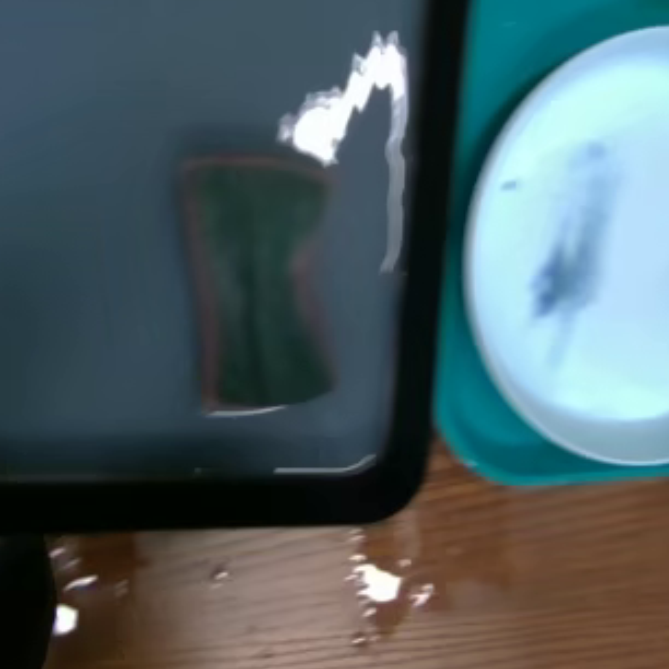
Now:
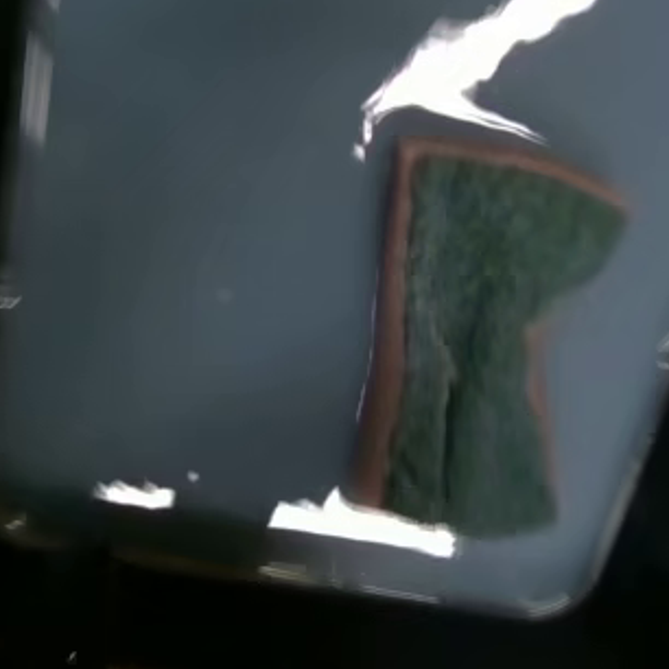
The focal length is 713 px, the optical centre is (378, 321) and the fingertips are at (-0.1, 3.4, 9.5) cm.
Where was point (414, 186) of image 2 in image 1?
[192, 189]
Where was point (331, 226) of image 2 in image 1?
[146, 225]
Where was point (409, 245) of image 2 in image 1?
[199, 225]
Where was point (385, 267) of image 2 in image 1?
[187, 242]
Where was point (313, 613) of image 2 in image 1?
[188, 487]
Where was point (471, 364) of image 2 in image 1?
[253, 292]
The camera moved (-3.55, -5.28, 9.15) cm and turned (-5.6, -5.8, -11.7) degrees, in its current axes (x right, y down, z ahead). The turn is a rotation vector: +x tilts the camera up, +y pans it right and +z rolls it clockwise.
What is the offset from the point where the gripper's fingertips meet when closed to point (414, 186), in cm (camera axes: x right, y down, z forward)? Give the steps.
In image 1: (192, 189)
Lens distortion: small
Corrected for the turn = (192, 189) rotated by (5.6, 5.8, 11.7) degrees = (301, 91)
Parallax in x = 301 - 414 = -113 px
Pixels from centre = 301 - 378 = -77 px
Depth = (focal length * move right - pixels from centre * move ahead) / parallax = (713 * (-3.55) - (-77) * 9.15) / (-113) = (-2531.15 - (-704.55)) / (-113) = -1826.6 / (-113) = 16.2 cm
Right of the camera = (x - centre x) * depth / focal length = (414 - 378) * 16.2 / 713 = 0.8 cm
Down from the camera = (y - centre y) * depth / focal length = (186 - 321) * 16.2 / 713 = -3.1 cm
Offset = (right, down, depth) - fingertips = (0.8, -3.1, 16.2) - (-0.1, 3.4, 9.5) = (0.9, -6.5, 6.7) cm
Between the fingers? no
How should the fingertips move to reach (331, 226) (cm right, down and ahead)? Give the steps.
In image 1: (146, 225)
Lens distortion: small
Corrected for the turn = (146, 225) rotated by (5.6, 5.8, 11.7) degrees = (250, 119)
Parallax in y = 119 - 226 = -107 px
Pixels from centre = 119 - 321 = -202 px
Depth = (focal length * move down - pixels from centre * move ahead) / parallax = (713 * (-5.28) - (-202) * 9.15) / (-107) = (-3764.64 - (-1848.3)) / (-107) = -1916.34 / (-107) = 17.9 cm
Right of the camera = (x - centre x) * depth / focal length = (331 - 378) * 17.9 / 713 = -1.2 cm
Down from the camera = (y - centre y) * depth / focal length = (226 - 321) * 17.9 / 713 = -2.4 cm
Offset = (right, down, depth) - fingertips = (-1.2, -2.4, 17.9) - (-0.1, 3.4, 9.5) = (-1.1, -5.8, 8.4) cm
Between the fingers? no
